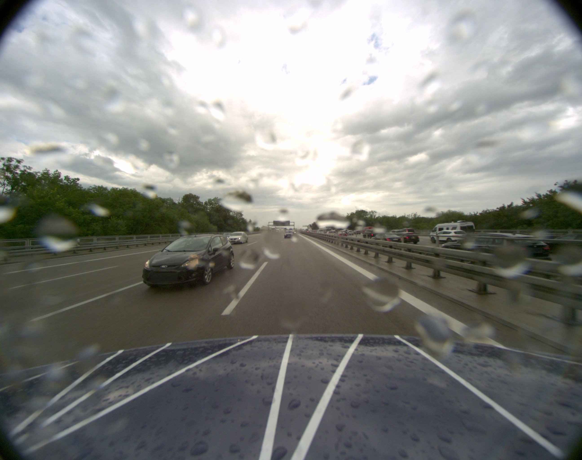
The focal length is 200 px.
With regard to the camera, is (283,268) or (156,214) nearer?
(283,268)

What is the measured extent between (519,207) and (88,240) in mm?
69416

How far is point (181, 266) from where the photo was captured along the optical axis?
546 cm

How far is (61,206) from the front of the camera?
19907mm

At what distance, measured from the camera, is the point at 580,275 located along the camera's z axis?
836 centimetres

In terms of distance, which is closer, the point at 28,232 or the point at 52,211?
the point at 28,232

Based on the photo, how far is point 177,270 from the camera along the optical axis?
17.9ft

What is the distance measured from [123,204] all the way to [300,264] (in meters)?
35.8

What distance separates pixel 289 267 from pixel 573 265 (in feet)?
47.4

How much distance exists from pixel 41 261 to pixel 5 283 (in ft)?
28.5

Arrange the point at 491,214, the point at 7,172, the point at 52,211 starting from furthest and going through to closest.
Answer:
the point at 491,214, the point at 7,172, the point at 52,211

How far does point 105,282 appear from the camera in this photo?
283 inches

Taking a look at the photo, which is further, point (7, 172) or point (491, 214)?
point (491, 214)

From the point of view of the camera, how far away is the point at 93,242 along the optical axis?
2123 cm

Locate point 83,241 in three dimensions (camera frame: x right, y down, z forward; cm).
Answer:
(-2110, 93, 2070)

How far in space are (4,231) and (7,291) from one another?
18.6 metres

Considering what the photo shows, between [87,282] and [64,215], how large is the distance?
69.3ft

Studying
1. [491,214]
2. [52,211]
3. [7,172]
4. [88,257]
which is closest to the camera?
[88,257]

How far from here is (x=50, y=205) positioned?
19.9 meters

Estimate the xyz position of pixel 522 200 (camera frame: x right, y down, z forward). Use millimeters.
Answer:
(48208, -6759, 42737)

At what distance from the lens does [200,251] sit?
7.60 m

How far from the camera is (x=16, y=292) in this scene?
614cm

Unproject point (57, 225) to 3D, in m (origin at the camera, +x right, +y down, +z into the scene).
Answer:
(-24.66, -0.72, 21.46)
